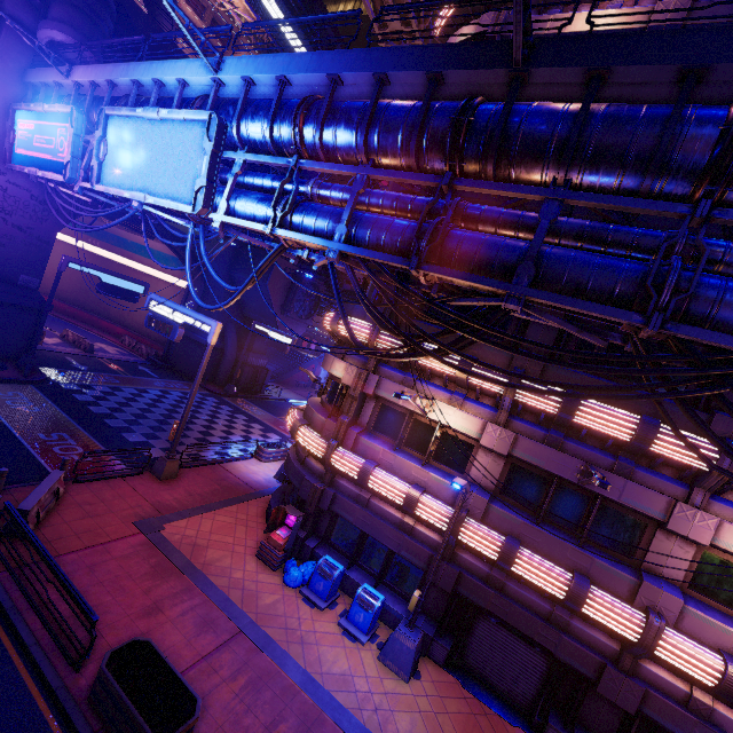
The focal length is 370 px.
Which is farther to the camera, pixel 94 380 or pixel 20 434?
pixel 94 380

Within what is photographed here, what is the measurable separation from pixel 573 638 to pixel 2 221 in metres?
32.3

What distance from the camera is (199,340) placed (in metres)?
34.1

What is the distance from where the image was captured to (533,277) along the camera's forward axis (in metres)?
7.86

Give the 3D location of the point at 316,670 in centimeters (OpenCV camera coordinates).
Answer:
(-133, 811, 977)

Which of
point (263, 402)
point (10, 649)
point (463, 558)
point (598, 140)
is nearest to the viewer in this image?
point (598, 140)

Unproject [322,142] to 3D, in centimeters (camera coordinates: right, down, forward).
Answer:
(-125, -636, 1041)

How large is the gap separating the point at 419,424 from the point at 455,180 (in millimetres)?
8087

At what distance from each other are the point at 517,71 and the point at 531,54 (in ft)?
1.28

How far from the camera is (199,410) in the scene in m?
27.1

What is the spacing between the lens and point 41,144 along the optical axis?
17.1 meters

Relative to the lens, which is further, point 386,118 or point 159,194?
point 159,194

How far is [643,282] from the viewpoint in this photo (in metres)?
7.16

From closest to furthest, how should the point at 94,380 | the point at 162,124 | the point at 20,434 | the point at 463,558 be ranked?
the point at 463,558 < the point at 162,124 < the point at 20,434 < the point at 94,380

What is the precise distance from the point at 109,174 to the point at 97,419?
1235 cm

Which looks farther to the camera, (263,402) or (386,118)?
(263,402)

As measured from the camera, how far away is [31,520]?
1047 cm

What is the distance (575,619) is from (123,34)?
36.4 m

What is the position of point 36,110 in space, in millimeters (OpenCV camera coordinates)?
(-15355, -11895, 17031)

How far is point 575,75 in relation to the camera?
736 cm

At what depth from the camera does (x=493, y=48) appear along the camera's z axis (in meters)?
8.00

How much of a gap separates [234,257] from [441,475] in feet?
97.5

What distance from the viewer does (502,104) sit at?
26.9 feet
